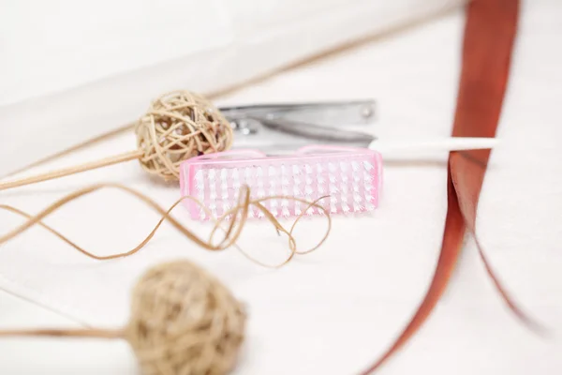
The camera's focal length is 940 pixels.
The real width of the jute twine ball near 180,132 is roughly three centimetres.
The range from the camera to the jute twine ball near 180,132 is thirty-five centimetres.
